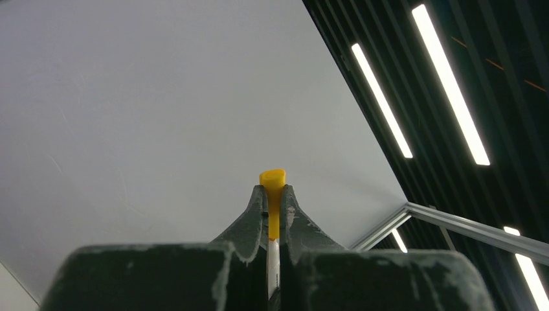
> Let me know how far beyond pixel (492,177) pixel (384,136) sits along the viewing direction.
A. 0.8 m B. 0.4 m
A
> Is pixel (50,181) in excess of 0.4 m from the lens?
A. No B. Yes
B
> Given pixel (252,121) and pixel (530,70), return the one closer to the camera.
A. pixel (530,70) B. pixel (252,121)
B
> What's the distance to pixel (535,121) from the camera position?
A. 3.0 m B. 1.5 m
B
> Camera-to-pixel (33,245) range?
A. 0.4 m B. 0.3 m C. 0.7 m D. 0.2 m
C
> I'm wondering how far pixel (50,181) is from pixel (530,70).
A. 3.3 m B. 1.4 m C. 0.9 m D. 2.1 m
D
